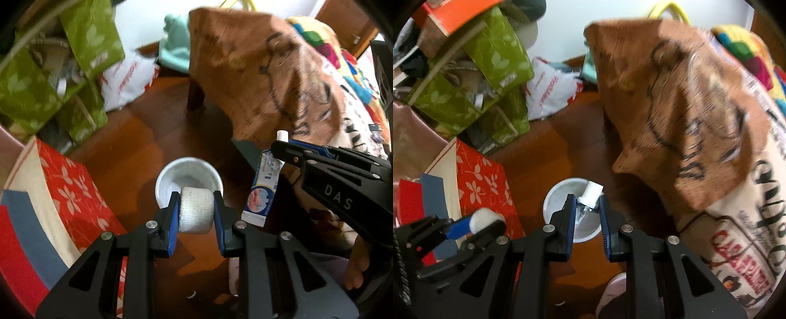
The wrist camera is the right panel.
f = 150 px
Of the roll seen at (483, 220) and the white bin seen at (557, 196), the lower depth value goes to the roll.
A straight line from point (475, 163) to the roll seen at (483, 220) would be 45.0 cm long.
Relative to the camera, point (475, 163) sits at a depth of 45.6 cm.
Behind point (471, 168), at a greater camera distance, sits point (616, 200), by 14.7 cm.
The direct distance between the white bin seen at (557, 196) and point (604, 87) works out to 35.2 cm.
distance from point (471, 168) to point (592, 159) is roughly 48.6 cm
Of the pair point (587, 193) and point (592, 159), the one farther out is point (592, 159).
From the lens, point (604, 87) is about 35.4 cm away.
